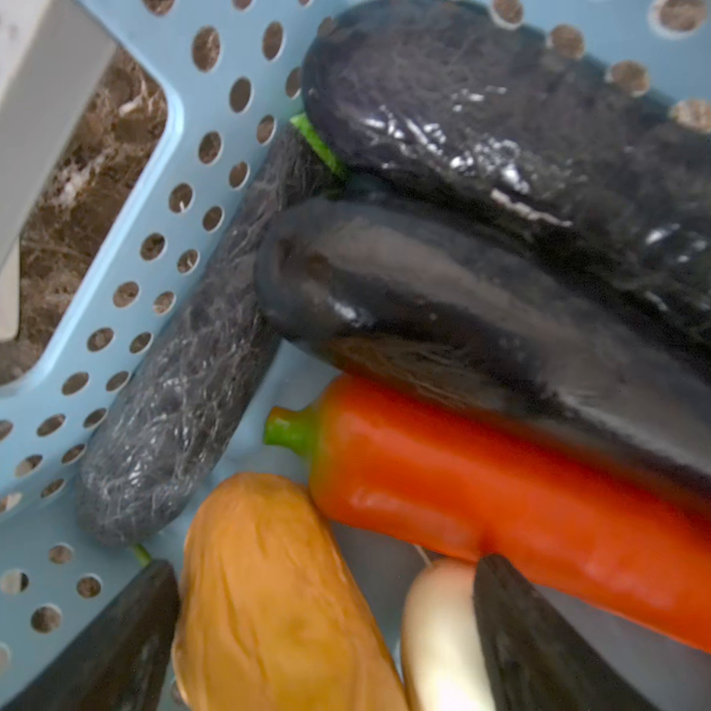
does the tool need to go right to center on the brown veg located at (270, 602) No
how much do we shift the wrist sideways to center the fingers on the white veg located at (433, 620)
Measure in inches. Right: 1.0 in
